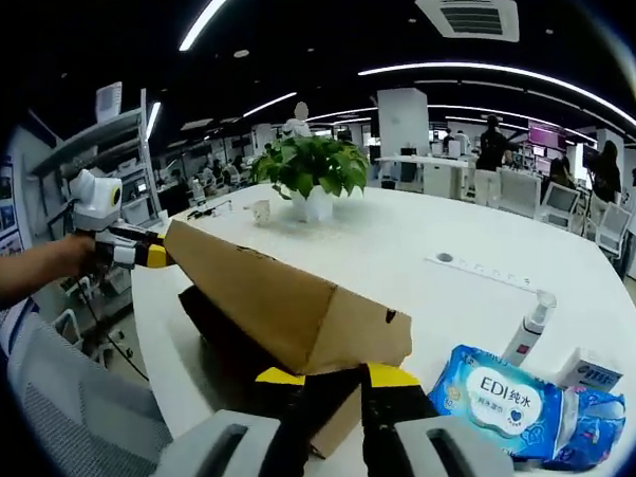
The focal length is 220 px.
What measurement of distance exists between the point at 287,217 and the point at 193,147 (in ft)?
19.999

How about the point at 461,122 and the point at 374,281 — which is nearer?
the point at 374,281

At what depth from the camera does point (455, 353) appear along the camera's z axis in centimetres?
19.9

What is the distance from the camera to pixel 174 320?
36.3 cm

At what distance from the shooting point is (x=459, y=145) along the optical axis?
420.6cm

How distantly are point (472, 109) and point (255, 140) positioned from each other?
6.230m

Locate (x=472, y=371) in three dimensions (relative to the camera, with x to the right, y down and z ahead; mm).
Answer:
(168, 143, 168)

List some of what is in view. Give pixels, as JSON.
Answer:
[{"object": "spray bottle", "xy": [528, 327]}, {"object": "lid", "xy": [273, 298]}, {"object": "small white carton", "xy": [584, 369]}, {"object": "blue tissue pack", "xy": [505, 399]}]

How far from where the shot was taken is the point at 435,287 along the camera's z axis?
36.9 centimetres

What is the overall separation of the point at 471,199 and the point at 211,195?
208.87 inches

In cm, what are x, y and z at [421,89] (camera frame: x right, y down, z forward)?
(256.1, -400.7, 444.7)

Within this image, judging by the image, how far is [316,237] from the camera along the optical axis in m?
0.643

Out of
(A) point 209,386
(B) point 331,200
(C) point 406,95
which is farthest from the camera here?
(C) point 406,95

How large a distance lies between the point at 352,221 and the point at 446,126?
655.9 cm

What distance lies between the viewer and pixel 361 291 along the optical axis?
39.4 centimetres

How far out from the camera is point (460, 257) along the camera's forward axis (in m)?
0.449

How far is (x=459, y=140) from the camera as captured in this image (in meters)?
4.299

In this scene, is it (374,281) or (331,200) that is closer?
(374,281)
